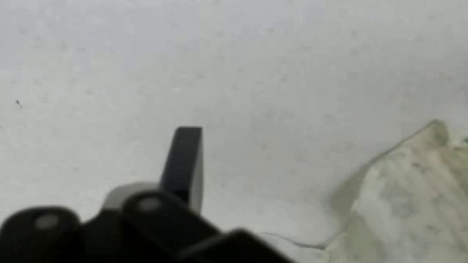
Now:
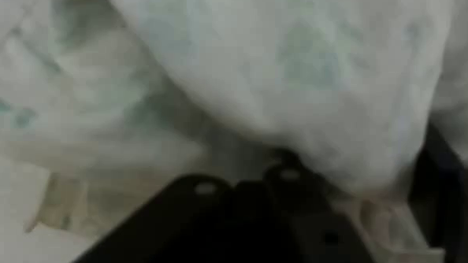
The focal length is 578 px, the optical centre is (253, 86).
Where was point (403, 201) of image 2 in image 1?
moved
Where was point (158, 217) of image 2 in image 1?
on the gripper
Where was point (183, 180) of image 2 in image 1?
on the gripper
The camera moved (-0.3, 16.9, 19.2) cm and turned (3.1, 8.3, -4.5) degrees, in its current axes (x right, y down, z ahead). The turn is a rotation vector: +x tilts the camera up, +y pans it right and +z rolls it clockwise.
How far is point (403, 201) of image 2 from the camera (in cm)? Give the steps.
Match in image 1: it moved, so can't triangulate
Estimated depth ≈ 15.2 cm
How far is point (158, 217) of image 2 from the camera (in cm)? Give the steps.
Match in image 1: it moves with the camera, so can't triangulate
Estimated depth ≈ 10.9 cm
